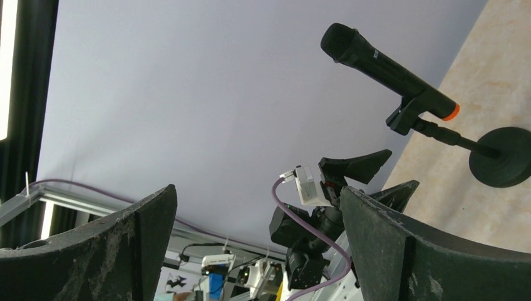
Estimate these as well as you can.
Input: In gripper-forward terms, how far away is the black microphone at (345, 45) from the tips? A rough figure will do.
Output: 26 centimeters.
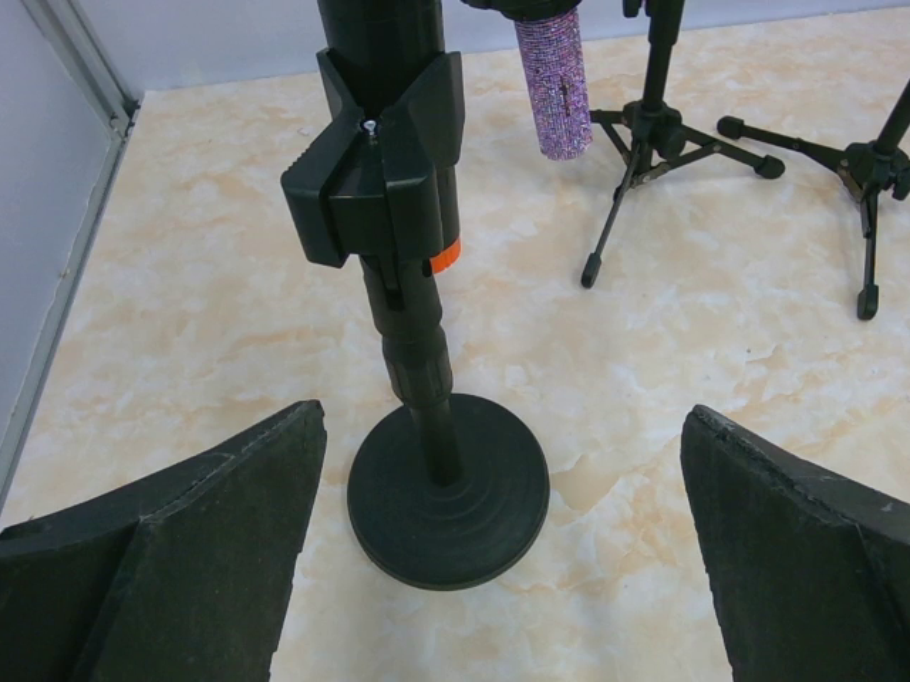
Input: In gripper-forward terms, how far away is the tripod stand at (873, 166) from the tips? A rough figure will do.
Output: 29 centimeters.
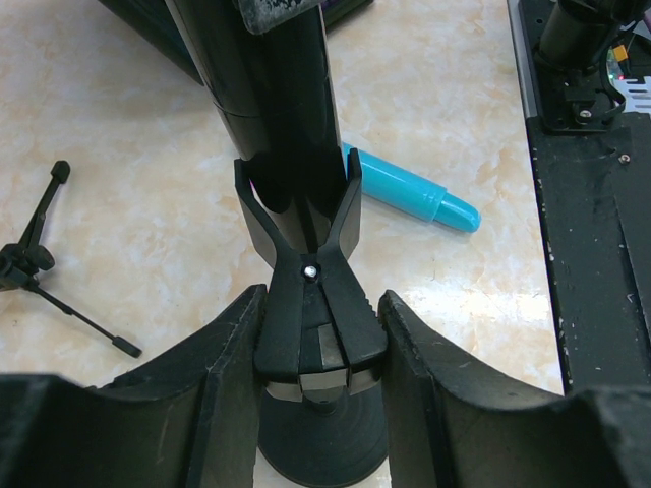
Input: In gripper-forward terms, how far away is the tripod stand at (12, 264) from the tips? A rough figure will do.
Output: 12 centimeters.
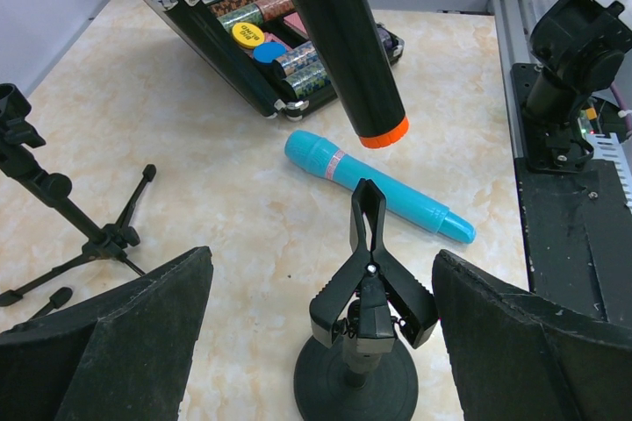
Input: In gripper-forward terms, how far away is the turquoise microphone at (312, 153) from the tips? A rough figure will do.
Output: 25 centimeters.
